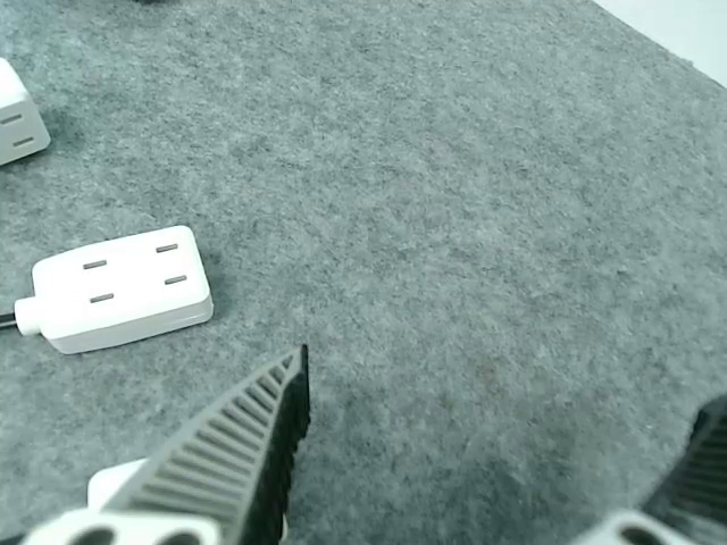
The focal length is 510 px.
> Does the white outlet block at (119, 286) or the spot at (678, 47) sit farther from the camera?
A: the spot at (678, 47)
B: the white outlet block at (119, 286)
A
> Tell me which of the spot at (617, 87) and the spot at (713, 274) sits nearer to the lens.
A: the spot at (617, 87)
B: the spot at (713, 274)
B
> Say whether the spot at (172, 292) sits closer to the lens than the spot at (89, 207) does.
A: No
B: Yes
B
